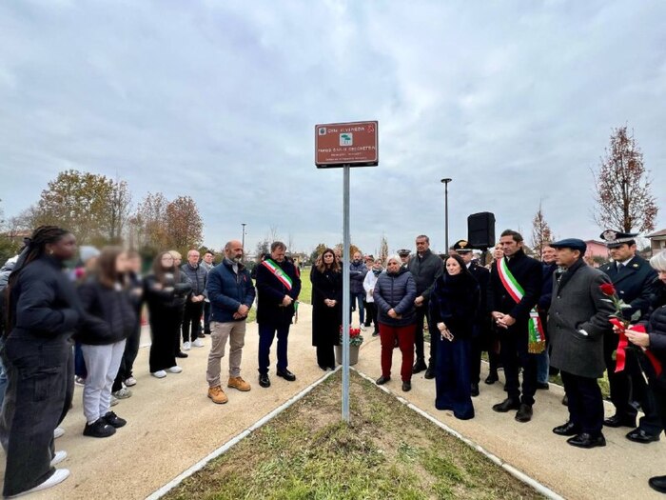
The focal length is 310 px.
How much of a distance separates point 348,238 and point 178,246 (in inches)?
101

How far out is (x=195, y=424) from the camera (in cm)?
344

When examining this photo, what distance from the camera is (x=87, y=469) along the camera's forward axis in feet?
8.84

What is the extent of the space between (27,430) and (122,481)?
83 cm

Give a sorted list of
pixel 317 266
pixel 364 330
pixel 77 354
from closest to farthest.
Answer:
pixel 77 354 → pixel 317 266 → pixel 364 330

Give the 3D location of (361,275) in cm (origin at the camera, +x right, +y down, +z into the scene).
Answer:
(81, 74, 891)

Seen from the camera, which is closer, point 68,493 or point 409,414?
point 68,493

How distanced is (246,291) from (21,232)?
110 inches

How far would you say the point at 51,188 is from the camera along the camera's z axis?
124 cm

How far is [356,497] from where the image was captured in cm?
234

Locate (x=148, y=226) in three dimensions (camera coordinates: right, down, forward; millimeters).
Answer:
(-528, -68, 882)

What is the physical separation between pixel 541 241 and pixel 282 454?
1452 centimetres

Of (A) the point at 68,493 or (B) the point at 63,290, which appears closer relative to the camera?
(B) the point at 63,290

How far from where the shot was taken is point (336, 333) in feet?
17.9

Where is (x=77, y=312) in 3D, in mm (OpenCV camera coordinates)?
(-726, 178, 874)

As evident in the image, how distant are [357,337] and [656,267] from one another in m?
3.97

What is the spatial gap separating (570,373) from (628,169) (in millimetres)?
10424

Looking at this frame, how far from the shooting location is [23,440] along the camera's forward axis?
2264 mm

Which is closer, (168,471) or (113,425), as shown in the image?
(168,471)

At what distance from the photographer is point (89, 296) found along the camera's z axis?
0.84 meters

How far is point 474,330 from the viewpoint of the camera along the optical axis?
4.41 metres

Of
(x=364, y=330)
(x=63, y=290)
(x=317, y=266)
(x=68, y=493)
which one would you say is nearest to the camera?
(x=63, y=290)

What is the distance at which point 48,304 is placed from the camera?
0.99 metres
